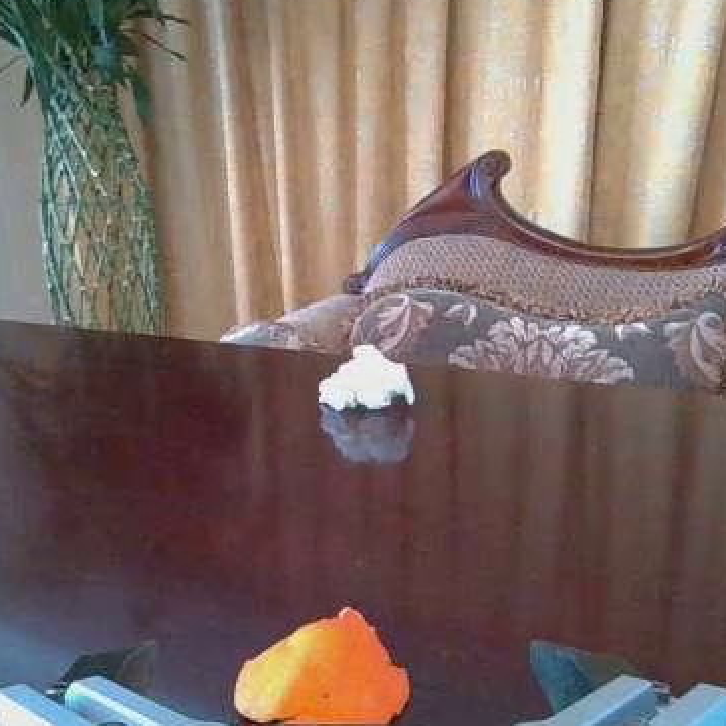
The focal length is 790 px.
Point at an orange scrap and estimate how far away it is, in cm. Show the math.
Pixel: (321, 674)
Opposite edges: (240, 667), (404, 667)
Size in pixels = 404 - 240 = 164 px
Actual size ≈ 4.8 cm
Depth = focal length · actual size / size in pixels = 790 · 4.8 / 164 = 23.1 cm
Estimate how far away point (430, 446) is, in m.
0.402
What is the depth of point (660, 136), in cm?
188.5
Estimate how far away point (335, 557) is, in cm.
31.1
